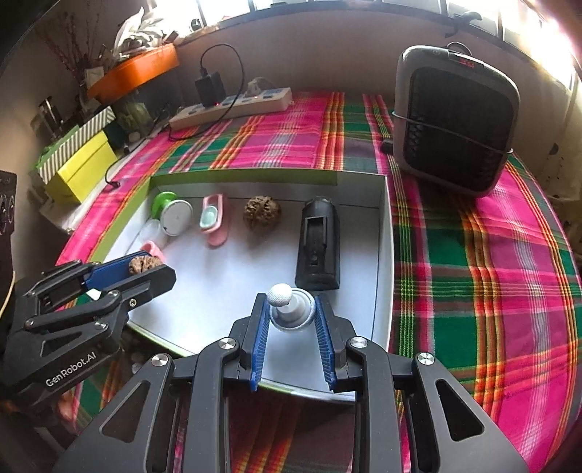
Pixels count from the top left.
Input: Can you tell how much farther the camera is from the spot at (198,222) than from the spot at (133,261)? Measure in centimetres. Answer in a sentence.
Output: In this image, the spot at (198,222) is behind the spot at (133,261) by roughly 7.1 cm.
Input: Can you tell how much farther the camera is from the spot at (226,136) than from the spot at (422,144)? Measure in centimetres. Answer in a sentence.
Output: In this image, the spot at (226,136) is behind the spot at (422,144) by roughly 15.1 cm.
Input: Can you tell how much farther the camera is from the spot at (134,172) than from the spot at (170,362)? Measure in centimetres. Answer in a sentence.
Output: In this image, the spot at (134,172) is behind the spot at (170,362) by roughly 24.8 cm.
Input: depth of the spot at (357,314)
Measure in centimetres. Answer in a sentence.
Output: Seen from the camera, the spot at (357,314) lies at a depth of 12.9 cm.
